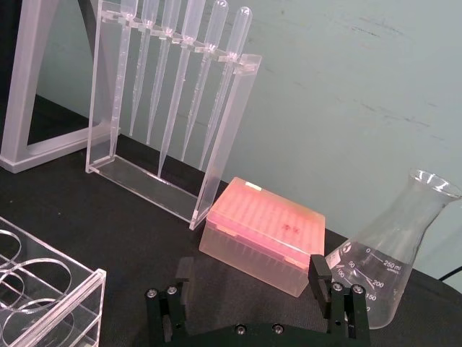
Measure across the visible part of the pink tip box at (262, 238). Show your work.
Real size: about 9.1 cm
Edges: (247, 272), (282, 198)
Size in the image = sqrt((282 - 247)^2 + (272 - 198)^2) = 82 px
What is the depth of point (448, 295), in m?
0.356
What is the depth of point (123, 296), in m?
0.230
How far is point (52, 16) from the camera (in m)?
0.269
